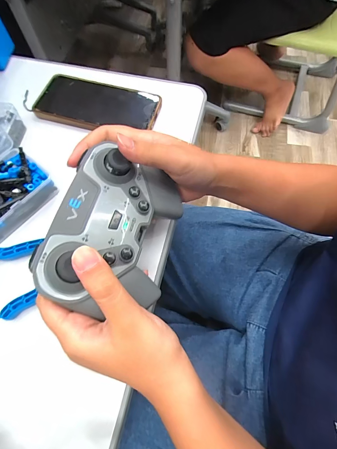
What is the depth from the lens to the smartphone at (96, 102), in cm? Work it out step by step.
Edge pixels: (40, 95), (155, 120)
Actual span parallel to the image plane ~ 15.6 cm
Span in the image = sqrt((155 - 40)**2 + (120 - 95)**2) = 118 px
Focal length ~ 260 px
Distance = focal length * actual span / span in the image = 260 * 15.6 / 118 = 34.4 cm
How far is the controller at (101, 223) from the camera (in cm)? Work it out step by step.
Edge pixels: (150, 166), (76, 312)
Actual span parallel to the image plane ~ 13.9 cm
Span in the image = sqrt((150 - 76)**2 + (312 - 166)**2) = 164 px
Distance = focal length * actual span / span in the image = 260 * 13.9 / 164 = 22.0 cm
